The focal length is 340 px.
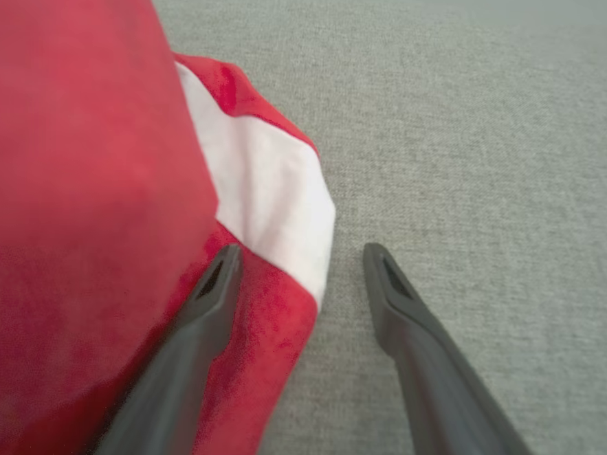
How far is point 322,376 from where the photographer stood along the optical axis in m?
0.086

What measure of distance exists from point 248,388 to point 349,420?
0.026 meters

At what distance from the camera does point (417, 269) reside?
10.4 cm

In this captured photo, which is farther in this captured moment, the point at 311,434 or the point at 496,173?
the point at 496,173

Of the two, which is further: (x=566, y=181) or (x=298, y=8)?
(x=298, y=8)

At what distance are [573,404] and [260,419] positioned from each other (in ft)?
0.263

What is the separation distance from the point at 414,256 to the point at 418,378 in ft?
0.146

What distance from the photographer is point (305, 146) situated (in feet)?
0.389

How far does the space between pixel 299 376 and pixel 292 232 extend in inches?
1.56

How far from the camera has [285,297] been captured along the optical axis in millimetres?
92

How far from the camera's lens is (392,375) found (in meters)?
0.088

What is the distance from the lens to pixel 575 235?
116mm

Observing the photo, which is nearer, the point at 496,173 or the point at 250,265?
the point at 250,265

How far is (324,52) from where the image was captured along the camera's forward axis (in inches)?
6.43

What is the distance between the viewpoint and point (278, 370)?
0.084 metres

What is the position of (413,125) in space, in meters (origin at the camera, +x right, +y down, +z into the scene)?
(0.044, -0.041, 0.138)

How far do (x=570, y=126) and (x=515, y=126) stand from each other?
0.087 feet

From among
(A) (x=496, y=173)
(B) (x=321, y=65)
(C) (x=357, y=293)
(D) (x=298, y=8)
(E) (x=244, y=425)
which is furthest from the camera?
(D) (x=298, y=8)

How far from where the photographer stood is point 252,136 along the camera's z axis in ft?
0.395

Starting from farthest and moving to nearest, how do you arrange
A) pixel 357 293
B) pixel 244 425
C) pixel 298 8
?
pixel 298 8
pixel 357 293
pixel 244 425

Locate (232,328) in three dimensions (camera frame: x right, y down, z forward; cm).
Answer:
(-1.9, 2.7, 9.0)

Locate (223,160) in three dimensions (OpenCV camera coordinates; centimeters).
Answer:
(-2.8, -2.4, 11.9)

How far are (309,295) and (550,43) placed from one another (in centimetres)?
20.2
